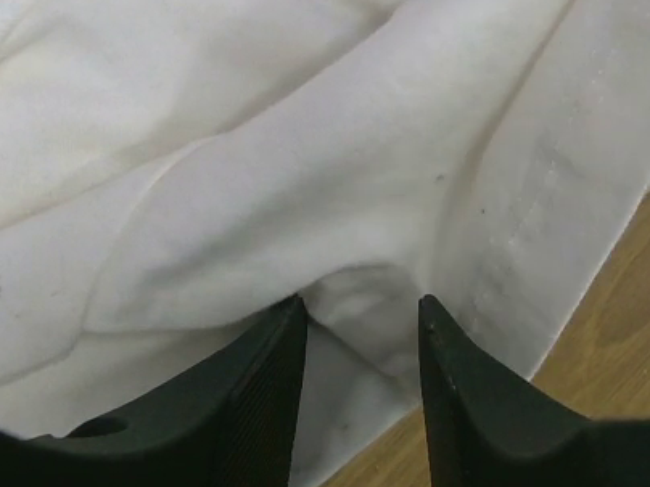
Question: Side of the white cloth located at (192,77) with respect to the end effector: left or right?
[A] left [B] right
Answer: [A] left

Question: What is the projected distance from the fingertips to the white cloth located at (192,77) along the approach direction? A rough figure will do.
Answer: 0.03 meters.

